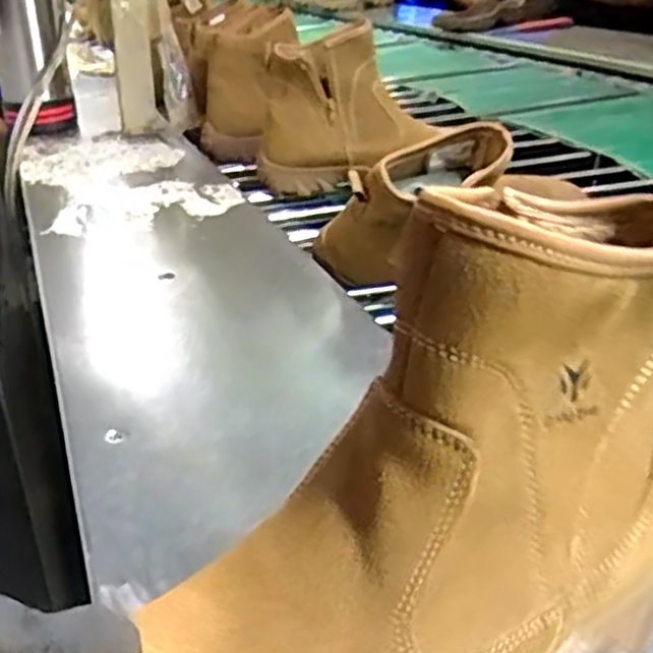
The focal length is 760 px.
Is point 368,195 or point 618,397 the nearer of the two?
point 618,397

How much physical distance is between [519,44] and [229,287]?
55.74 inches

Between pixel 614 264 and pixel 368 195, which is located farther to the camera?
pixel 368 195

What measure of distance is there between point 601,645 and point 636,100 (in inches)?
50.51

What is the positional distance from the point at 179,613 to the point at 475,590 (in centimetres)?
9.2

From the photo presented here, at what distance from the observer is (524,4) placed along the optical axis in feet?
8.002

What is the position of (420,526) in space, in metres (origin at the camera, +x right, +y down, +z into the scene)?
(0.027, 0.060, 0.227)

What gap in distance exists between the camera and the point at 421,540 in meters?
0.227

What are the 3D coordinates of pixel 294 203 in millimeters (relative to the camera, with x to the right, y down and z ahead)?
(-47, -152, 999)

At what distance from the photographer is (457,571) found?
0.230 metres

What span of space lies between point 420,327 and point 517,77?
1720 millimetres

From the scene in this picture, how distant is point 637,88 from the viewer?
1438mm

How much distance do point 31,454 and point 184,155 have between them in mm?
524

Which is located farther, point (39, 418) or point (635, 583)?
point (39, 418)

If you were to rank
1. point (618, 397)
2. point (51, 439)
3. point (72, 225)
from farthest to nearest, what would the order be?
point (72, 225) > point (51, 439) > point (618, 397)

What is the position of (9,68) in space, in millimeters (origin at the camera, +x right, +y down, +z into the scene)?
(-513, -413, 1213)

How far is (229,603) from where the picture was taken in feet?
0.765

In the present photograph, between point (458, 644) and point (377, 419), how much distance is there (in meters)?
0.071

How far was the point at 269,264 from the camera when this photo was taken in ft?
2.231

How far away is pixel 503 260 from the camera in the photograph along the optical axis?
21.0cm

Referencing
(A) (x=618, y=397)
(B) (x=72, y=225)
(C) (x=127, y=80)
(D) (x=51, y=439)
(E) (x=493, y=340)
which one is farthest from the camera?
(C) (x=127, y=80)

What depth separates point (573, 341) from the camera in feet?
0.780

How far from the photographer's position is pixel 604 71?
5.119 feet
